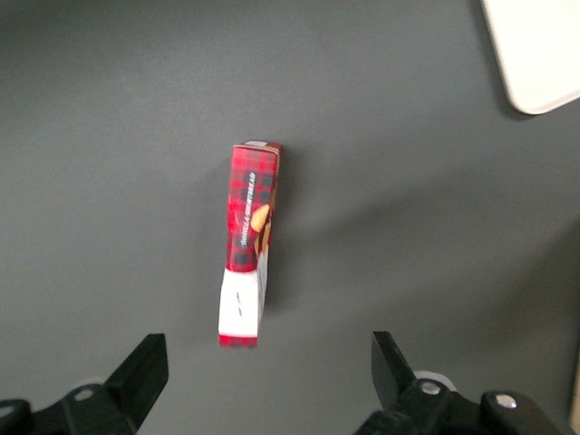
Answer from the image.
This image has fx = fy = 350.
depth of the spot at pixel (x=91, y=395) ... 10.2 centimeters
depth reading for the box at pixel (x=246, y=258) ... 34.0 centimeters
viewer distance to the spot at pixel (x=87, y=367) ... 48.0 centimeters
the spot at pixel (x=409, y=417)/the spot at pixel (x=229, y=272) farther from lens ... The spot at pixel (x=229, y=272)
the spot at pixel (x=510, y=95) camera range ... 40.2 centimeters
